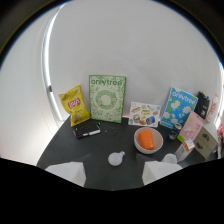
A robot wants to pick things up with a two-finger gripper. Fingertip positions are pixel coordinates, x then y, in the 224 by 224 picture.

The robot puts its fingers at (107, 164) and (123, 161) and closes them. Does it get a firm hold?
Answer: Yes

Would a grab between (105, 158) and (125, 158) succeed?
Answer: Yes

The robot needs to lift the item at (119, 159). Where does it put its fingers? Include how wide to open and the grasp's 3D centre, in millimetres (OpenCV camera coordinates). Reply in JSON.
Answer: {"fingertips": [[106, 159], [124, 161]], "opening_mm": 76, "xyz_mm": [13, 206, 334]}

